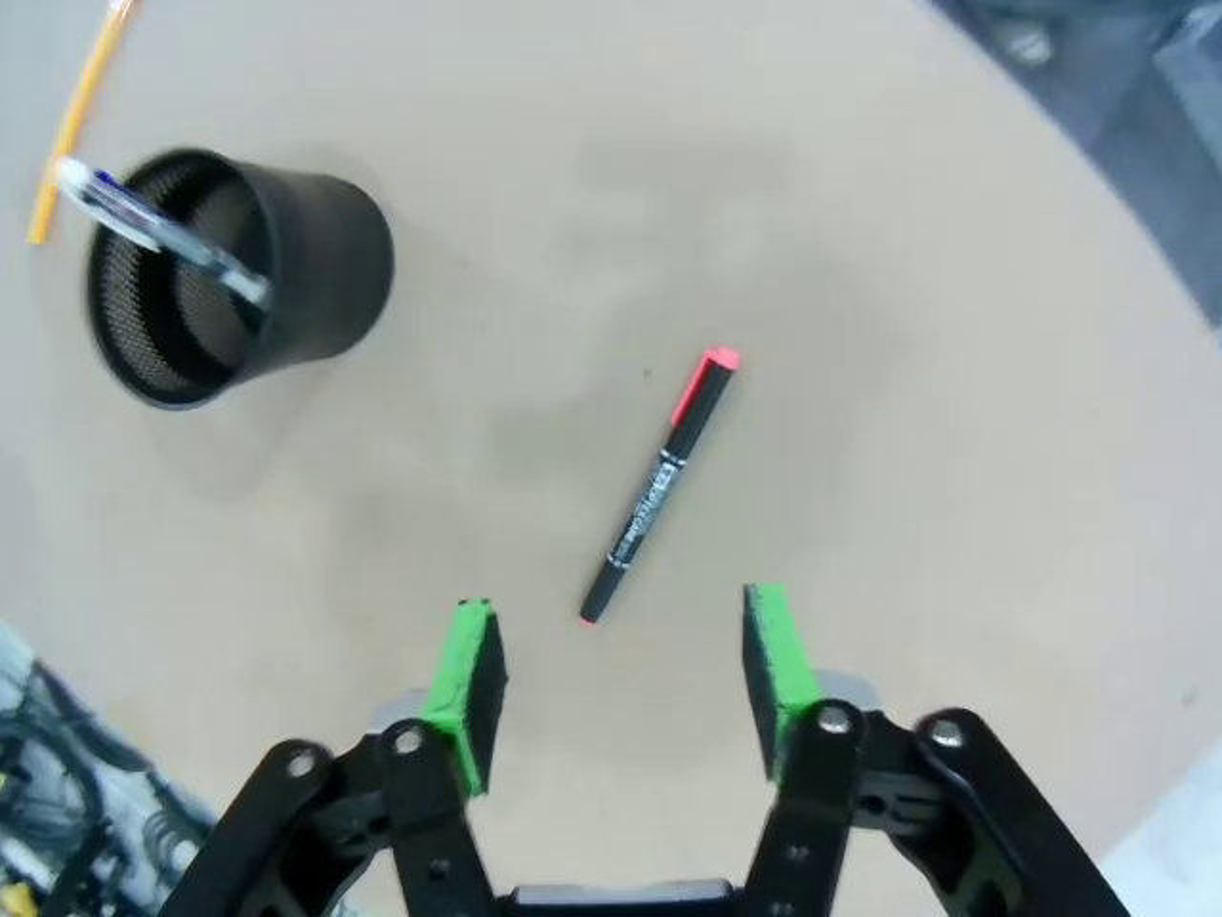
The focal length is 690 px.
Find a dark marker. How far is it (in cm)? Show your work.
Position in the image: (659, 490)
Endpoints: (582, 617), (727, 348)
Size in pixels = sqrt((727 - 582)^2 + (617 - 348)^2) = 306 px
True size: about 13.0 cm
Distance from the camera = focal length * true size / size in pixels = 690 * 13.0 / 306 = 29.3 cm
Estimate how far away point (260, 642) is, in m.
0.319
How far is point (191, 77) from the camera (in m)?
0.241
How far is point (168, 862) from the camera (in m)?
0.560
